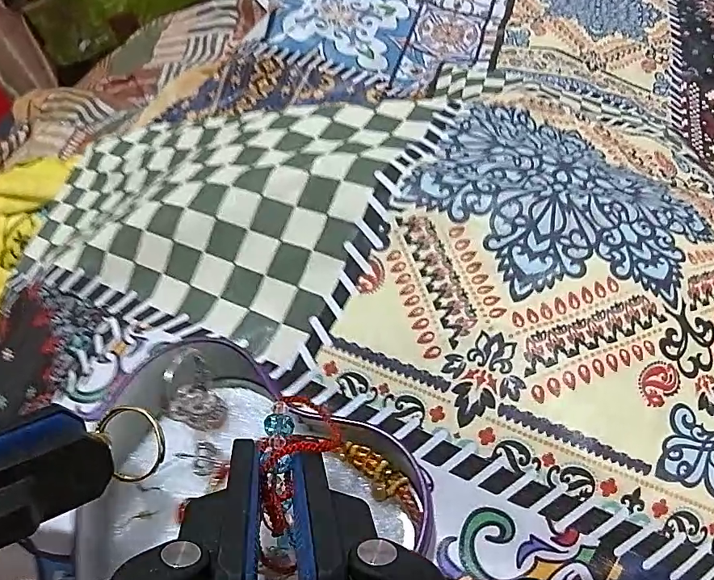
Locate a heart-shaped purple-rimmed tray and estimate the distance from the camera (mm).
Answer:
[412, 471], 117 mm

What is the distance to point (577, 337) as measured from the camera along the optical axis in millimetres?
141

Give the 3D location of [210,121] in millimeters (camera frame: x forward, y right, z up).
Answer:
(264, -80, 97)

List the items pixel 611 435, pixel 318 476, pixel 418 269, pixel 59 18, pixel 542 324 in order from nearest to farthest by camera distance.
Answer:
pixel 318 476 < pixel 611 435 < pixel 542 324 < pixel 418 269 < pixel 59 18

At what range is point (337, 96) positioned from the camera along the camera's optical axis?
387 mm

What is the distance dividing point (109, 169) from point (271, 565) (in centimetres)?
27.3

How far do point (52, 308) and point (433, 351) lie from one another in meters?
0.17

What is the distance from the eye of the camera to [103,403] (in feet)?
0.54

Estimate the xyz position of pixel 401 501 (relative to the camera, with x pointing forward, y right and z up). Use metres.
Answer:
(0.117, 0.012, -0.052)

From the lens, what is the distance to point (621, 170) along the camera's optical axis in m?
0.20

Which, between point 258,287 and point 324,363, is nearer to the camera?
point 324,363

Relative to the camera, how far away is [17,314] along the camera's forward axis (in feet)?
0.68

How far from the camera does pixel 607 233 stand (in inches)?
6.27

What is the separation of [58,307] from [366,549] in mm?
186

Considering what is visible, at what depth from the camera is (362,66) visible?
388 mm

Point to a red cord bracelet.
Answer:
[283,487]

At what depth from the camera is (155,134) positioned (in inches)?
11.83

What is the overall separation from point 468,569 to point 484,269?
0.307 feet

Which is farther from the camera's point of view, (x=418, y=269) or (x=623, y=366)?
(x=418, y=269)

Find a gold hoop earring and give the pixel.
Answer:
(131, 444)
